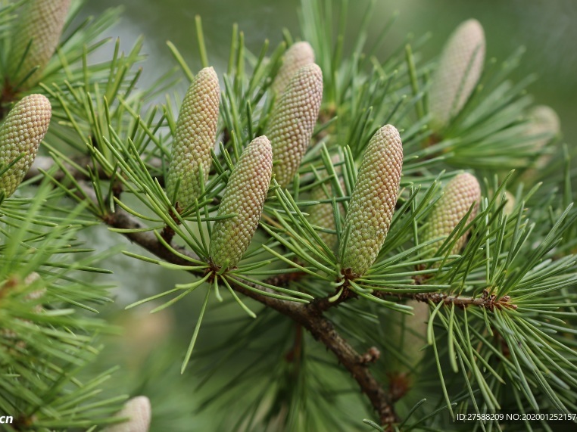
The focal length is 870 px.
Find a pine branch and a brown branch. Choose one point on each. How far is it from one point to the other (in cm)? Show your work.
Pine branch: at (282, 306), depth ≈ 24.9 cm
Brown branch: at (456, 299), depth ≈ 24.3 cm
Gap across the image ≈ 4.8 cm
Depth gap = 24.9 - 24.3 = 0.6 cm
Straight-line distance = √(gap across the image² + depth gap²) = √(4.8² + 0.6²) = 4.8 cm
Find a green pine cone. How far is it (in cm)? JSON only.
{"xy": [372, 201], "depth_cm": 22.5}
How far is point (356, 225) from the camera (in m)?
0.227
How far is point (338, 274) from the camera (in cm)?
23.0
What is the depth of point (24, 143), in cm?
22.9
